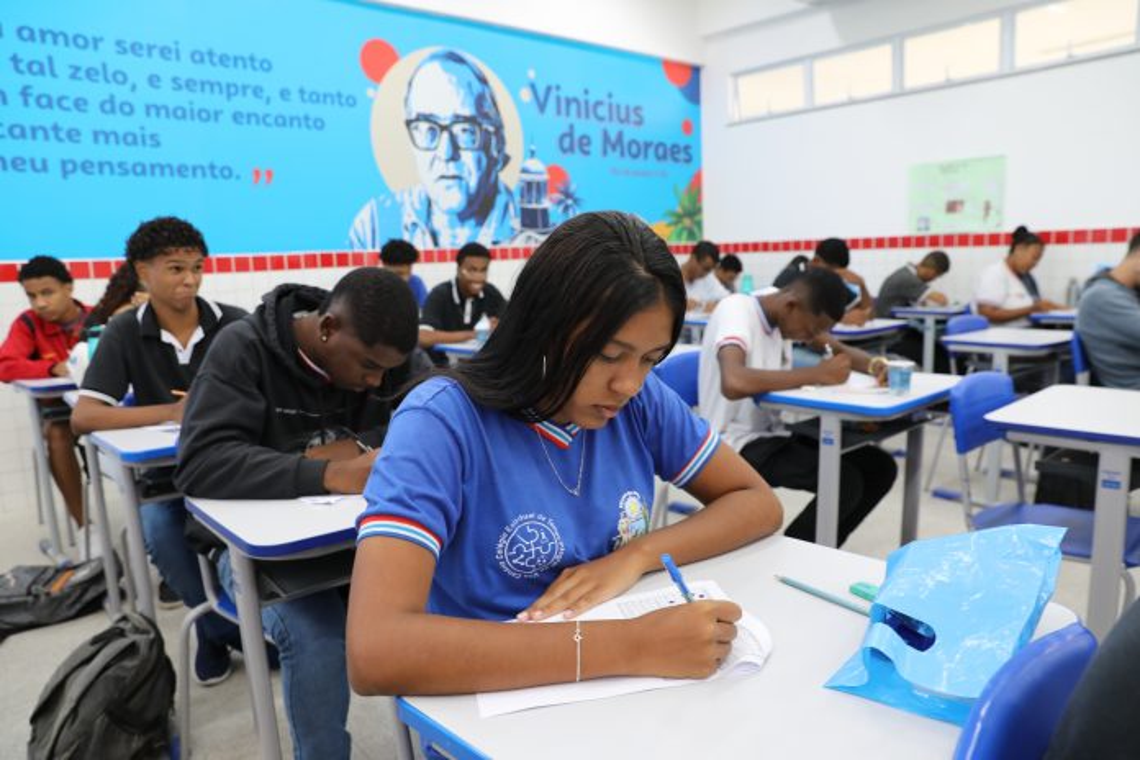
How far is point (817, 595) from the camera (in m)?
1.069
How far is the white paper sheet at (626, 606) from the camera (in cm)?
86.9
